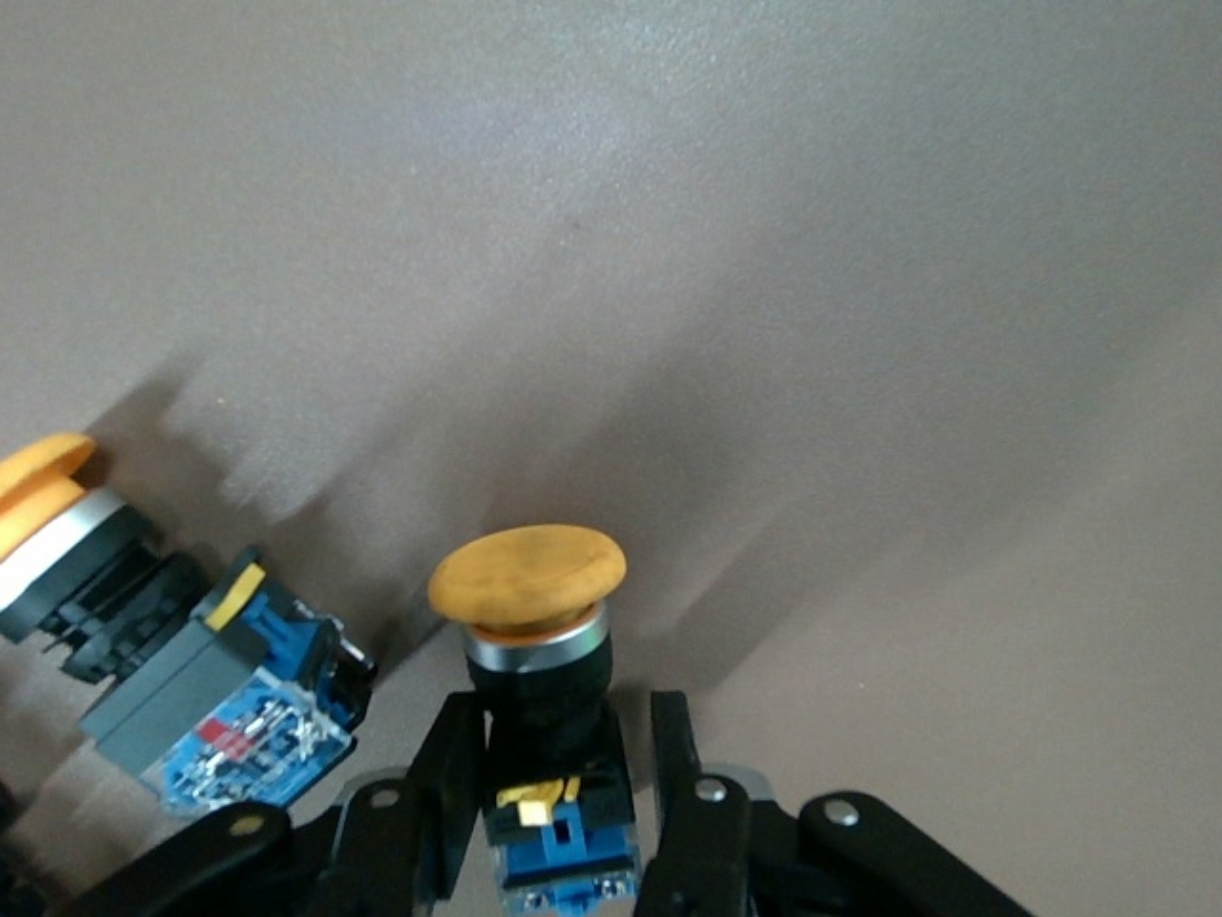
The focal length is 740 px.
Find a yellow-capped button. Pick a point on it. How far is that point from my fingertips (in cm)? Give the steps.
Where the fingertips would meet: at (566, 730), depth: about 16.4 cm
Yellow-capped button: at (520, 581), depth: about 13.6 cm
Ahead = object depth - fingertip depth = 13.6 - 16.4 = -2.8 cm
Right of the fingertips: about -0.7 cm
Down from the fingertips: about -3.8 cm
Straight-line distance = sqrt(ahead^2 + right^2 + down^2) = sqrt((-2.8)^2 + (-0.7)^2 + (-3.8)^2) = 4.8 cm
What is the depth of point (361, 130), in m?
0.141
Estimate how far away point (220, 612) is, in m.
0.135
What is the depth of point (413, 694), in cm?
17.0
